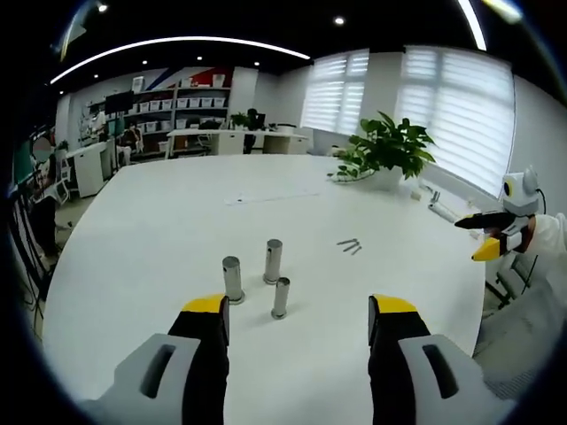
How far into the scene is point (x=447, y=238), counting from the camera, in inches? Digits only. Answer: 18.4
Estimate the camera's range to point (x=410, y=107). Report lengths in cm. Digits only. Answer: 186.9
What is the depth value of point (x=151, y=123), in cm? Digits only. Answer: 335.6
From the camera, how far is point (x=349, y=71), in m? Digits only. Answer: 2.633
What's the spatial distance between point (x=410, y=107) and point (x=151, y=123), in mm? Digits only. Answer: 5565
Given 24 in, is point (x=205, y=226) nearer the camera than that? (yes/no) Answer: yes
